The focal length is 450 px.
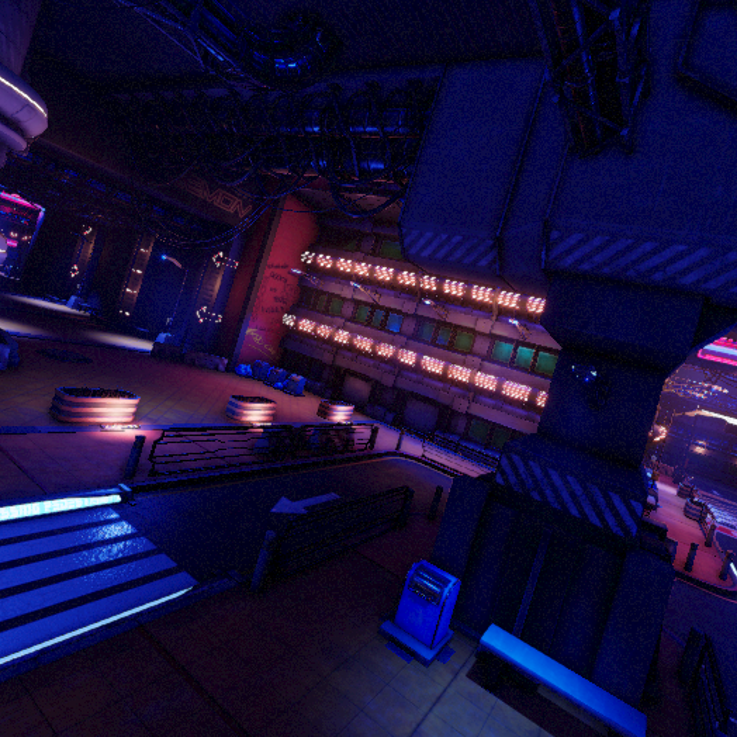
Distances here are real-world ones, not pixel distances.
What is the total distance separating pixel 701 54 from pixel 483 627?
11.2m

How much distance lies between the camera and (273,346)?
3297cm

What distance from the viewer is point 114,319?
36.7 m

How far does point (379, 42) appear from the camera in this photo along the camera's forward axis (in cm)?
1161

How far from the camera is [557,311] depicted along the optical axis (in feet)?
29.3

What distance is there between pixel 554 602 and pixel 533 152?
9.20m

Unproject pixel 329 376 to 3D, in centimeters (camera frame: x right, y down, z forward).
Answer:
(-253, 43, 3127)

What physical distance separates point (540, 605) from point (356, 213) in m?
12.3

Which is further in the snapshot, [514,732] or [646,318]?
[646,318]

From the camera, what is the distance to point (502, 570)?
28.9 ft

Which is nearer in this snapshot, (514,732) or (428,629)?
(514,732)

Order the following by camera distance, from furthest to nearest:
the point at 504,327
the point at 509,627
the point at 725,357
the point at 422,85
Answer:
the point at 725,357 > the point at 504,327 > the point at 422,85 > the point at 509,627

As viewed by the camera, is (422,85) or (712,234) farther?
(422,85)

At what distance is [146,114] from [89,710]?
2346cm

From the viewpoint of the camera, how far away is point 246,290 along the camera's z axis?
3034 cm

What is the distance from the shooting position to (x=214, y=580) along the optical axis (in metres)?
8.63

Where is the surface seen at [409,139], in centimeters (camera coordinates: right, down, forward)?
(141, -764, 1441)

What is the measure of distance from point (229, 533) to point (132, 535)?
196 cm

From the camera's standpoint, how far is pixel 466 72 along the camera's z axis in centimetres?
1117

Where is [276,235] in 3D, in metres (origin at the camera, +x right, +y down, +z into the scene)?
(-6.08, -9.00, 30.14)

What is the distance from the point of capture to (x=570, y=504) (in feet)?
28.1

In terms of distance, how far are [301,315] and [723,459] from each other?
57118mm

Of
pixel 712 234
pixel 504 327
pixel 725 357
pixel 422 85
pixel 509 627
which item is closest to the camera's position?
pixel 712 234
